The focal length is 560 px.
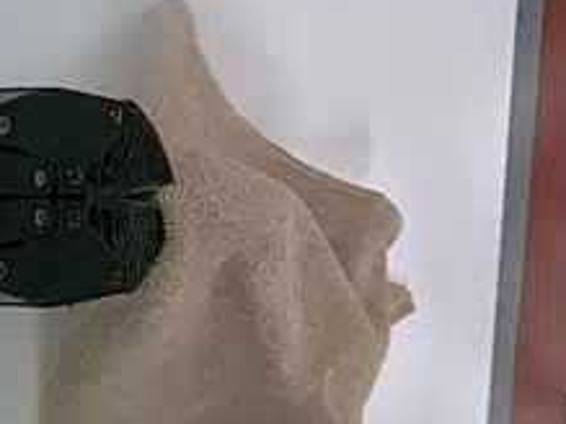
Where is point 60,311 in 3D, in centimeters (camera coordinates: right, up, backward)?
(-12.3, -5.6, -33.6)

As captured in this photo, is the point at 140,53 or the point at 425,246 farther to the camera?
the point at 425,246

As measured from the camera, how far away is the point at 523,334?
8.764 ft

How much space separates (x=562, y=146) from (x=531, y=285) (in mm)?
688

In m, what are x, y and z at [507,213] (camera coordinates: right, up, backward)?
(0.952, -0.006, -2.267)

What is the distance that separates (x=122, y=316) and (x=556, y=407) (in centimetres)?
359.0

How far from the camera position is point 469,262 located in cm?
59.7

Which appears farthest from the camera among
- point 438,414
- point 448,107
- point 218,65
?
point 438,414

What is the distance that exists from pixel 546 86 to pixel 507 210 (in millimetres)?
550

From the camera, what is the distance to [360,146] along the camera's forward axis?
450 millimetres

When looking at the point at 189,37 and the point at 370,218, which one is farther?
the point at 370,218

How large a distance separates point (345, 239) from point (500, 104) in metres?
0.284

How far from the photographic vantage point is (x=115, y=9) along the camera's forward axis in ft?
1.018

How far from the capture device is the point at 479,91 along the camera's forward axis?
0.529m

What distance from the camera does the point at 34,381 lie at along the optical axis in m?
0.336

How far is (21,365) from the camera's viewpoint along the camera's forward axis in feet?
1.082

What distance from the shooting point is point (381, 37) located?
43.4 cm
